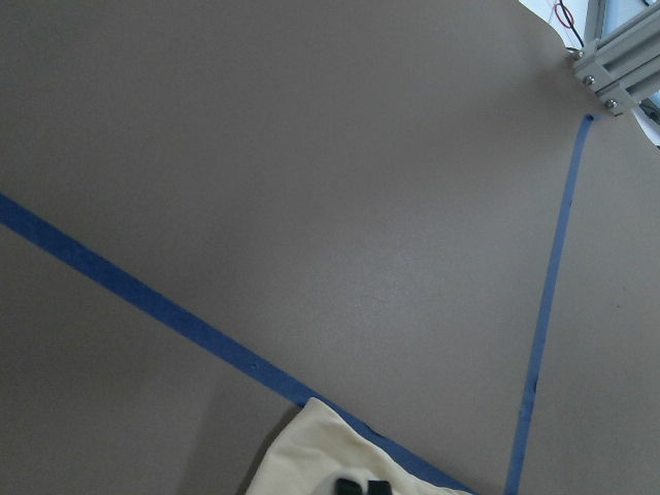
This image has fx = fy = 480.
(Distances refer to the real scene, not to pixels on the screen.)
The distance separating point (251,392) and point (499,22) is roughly 14.7 inches.
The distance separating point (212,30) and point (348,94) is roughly 3.4 inches.
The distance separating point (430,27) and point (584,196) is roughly 7.3 inches.
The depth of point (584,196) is 15.6 inches.
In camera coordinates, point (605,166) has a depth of 16.8 inches.
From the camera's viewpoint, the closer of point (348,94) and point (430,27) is point (348,94).
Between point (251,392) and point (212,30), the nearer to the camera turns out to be point (251,392).
